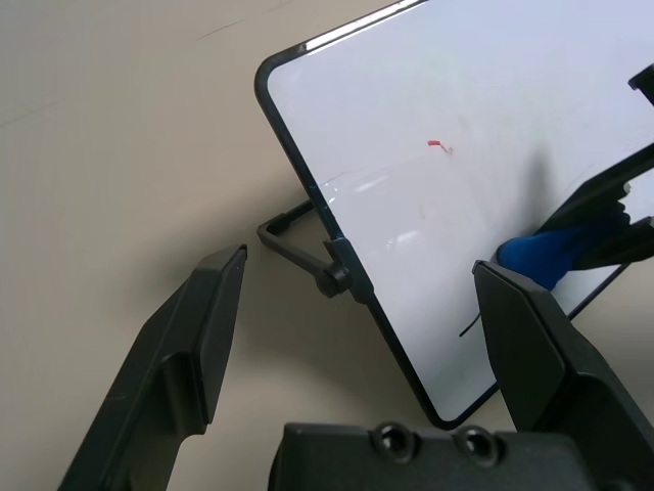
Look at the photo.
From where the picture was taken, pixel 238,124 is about 33.5 cm away.
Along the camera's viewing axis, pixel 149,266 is 27.7 cm out.
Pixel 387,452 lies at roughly 5.8 cm from the camera.
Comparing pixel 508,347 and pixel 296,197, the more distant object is pixel 296,197.
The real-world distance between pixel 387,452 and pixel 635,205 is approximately 29.7 cm.
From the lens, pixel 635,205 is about 27.0 cm away.
